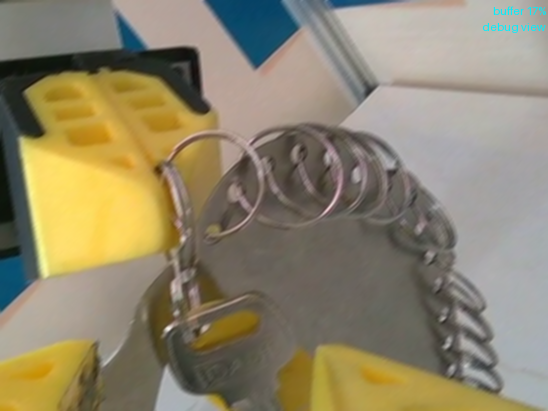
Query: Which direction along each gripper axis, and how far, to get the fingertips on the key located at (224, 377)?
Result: Right 0.4 centimeters, down 1.9 centimeters and forward 1.6 centimeters.
